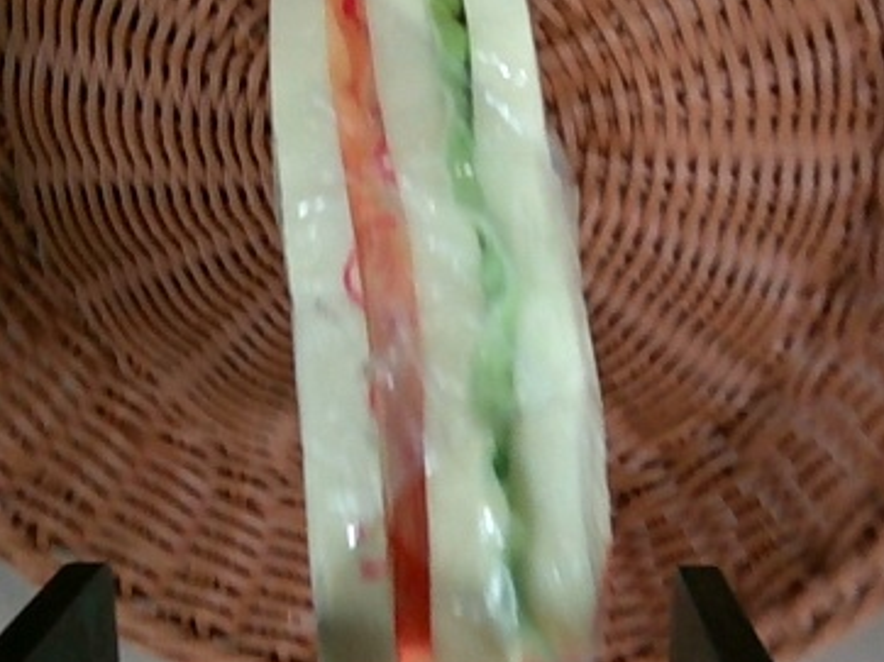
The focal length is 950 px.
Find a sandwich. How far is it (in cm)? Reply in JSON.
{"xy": [450, 421], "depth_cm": 14.8}
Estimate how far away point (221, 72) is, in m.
0.23
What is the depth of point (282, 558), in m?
0.26
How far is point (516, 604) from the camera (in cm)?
14.6
